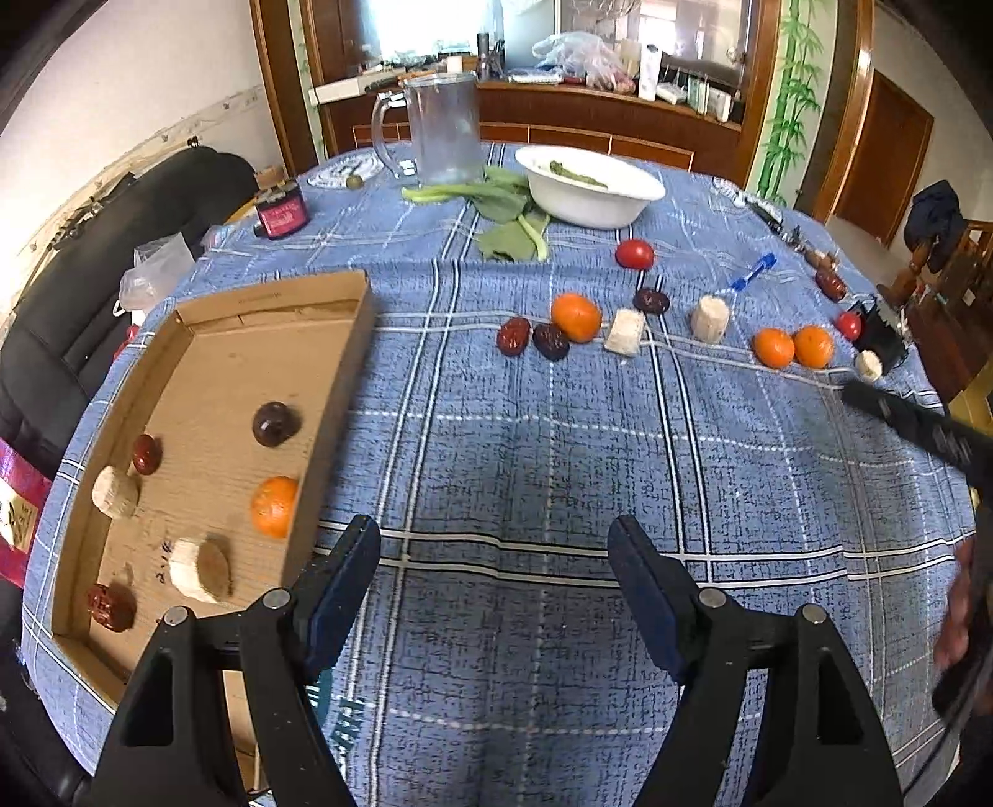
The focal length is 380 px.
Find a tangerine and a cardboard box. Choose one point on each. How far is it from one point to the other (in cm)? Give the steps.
Tangerine: pixel (581, 320), depth: about 22.9 cm
Cardboard box: pixel (291, 342), depth: about 25.3 cm
Difference across the image: about 20.6 cm
Depth difference = 25.3 - 22.9 = 2.4 cm
Total distance = sqrt(difference across the image^2 + depth difference^2) = sqrt(20.6^2 + 2.4^2) = 20.7 cm
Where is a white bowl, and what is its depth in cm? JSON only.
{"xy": [615, 205], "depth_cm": 29.4}
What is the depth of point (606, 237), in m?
0.325
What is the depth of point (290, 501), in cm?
15.8
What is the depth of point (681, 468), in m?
0.193
